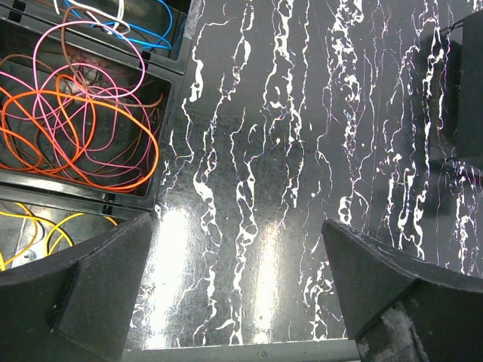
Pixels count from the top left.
Query: How far do the fingertips need to slide left or right to match up with the black divided bin at pixel (20, 30)? Tell me briefly.
Result: 0.158m to the left or so.
Query: What is the forward (approach-axis) distance from the jaw tips to the black divided bin at pixel (20, 30)? Tell me briefly.
Result: 0.136m more.
